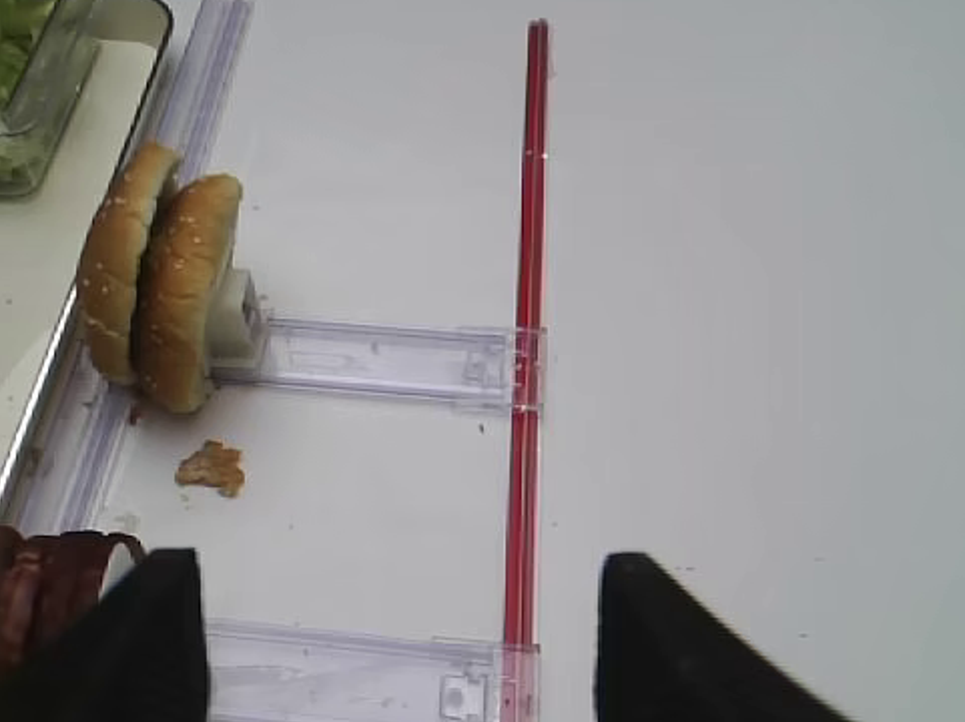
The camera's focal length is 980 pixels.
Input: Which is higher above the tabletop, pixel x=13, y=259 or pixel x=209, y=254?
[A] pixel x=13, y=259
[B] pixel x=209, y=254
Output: [B]
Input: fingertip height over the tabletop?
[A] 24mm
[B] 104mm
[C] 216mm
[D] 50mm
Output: [C]
